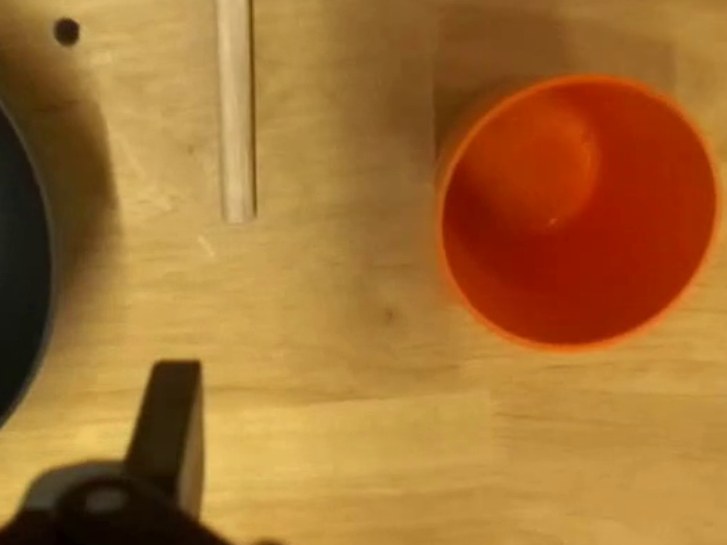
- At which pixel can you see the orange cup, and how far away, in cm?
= (x=583, y=216), 35.2 centimeters
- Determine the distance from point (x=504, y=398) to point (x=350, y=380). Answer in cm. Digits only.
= 5.7
